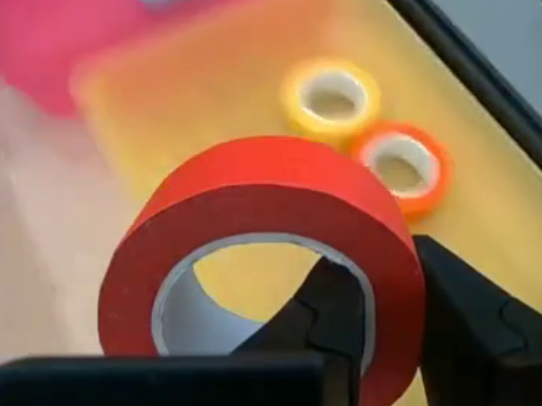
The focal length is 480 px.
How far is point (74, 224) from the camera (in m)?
0.288
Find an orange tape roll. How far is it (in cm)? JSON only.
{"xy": [395, 141], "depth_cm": 30.2}
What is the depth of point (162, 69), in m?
0.286
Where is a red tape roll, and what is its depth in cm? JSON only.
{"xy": [270, 189], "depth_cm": 8.0}
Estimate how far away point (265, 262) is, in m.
0.286
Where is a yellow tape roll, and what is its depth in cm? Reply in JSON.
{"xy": [329, 91], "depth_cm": 32.3}
